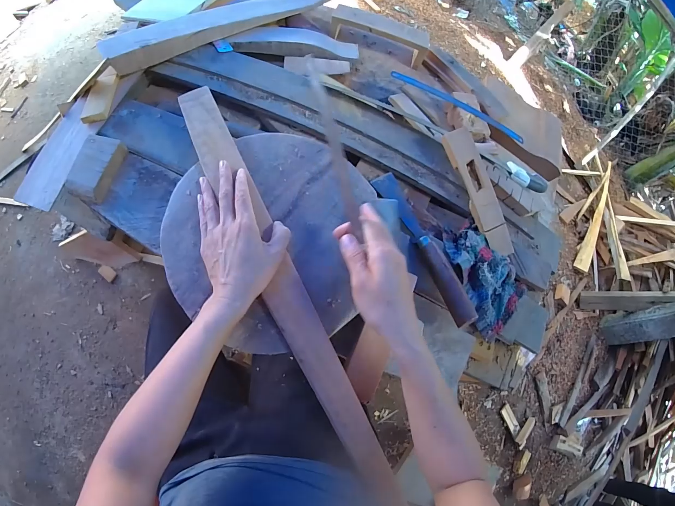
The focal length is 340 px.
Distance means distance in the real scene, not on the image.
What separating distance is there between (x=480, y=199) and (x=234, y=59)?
1.589 feet

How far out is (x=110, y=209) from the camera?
411mm

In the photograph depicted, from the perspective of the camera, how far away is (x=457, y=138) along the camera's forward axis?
19.34 inches

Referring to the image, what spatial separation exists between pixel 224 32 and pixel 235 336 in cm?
54.9

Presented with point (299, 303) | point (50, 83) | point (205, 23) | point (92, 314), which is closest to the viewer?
point (299, 303)

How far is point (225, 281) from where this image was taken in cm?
34.2

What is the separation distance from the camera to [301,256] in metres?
0.418

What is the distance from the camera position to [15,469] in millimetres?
615

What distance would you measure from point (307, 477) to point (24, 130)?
1.871 meters

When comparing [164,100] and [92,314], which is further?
[92,314]

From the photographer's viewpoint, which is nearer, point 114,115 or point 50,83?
point 114,115

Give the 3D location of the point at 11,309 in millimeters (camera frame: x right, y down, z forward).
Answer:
(-1249, 217, 814)

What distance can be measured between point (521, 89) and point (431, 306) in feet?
6.570

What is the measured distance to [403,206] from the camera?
19.47 inches

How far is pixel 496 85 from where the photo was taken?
0.646 metres

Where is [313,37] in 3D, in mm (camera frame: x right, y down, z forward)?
(-28, -443, 583)

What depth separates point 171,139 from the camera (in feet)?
1.471

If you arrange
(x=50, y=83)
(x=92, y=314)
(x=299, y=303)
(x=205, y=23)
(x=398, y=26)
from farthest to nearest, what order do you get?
(x=50, y=83) > (x=92, y=314) > (x=398, y=26) > (x=205, y=23) > (x=299, y=303)

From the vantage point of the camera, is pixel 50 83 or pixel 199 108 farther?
pixel 50 83

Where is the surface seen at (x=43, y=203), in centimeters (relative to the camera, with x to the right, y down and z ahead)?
(-45.0, -8.5, 36.5)

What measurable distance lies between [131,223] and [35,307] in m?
0.969

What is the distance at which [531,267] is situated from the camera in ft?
1.722

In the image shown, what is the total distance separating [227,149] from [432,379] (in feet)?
1.199
